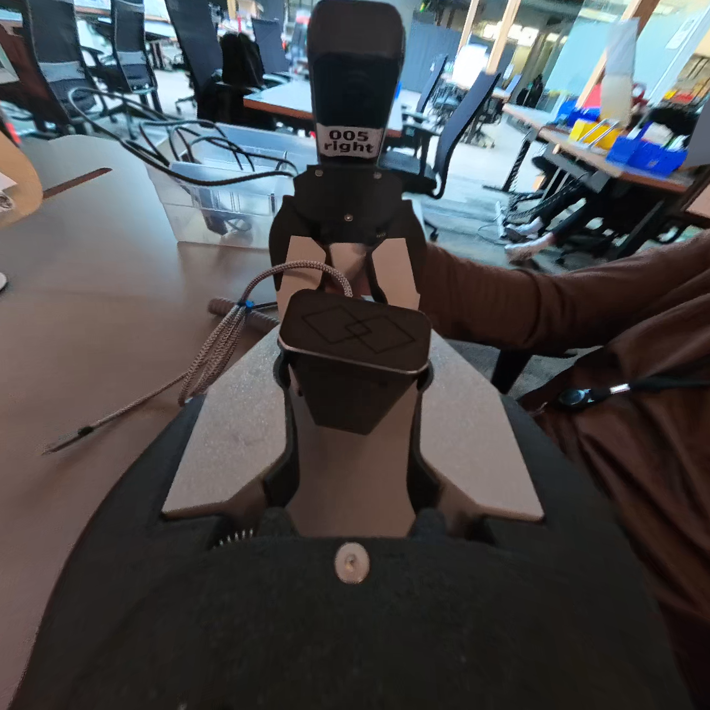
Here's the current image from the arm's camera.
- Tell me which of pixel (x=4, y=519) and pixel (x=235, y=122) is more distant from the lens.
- Pixel (x=235, y=122)
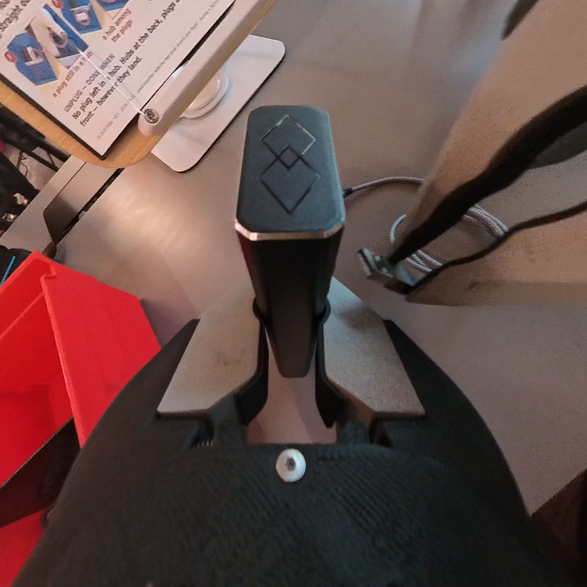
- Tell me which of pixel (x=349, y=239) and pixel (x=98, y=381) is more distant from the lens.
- Pixel (x=349, y=239)
